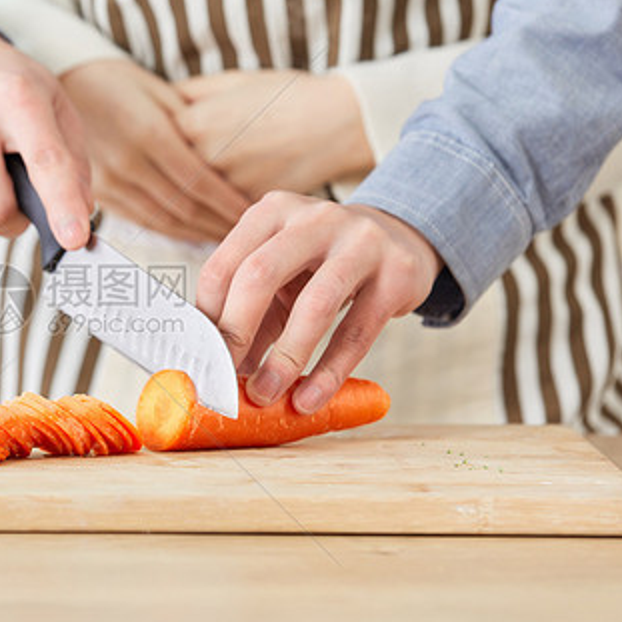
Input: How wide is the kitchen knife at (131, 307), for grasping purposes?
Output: 4.1 centimetres
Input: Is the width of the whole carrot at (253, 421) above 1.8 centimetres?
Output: yes
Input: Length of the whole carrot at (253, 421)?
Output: 12.9 centimetres
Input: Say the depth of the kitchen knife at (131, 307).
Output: 99.1 centimetres
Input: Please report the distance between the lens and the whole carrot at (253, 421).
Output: 98.5 centimetres
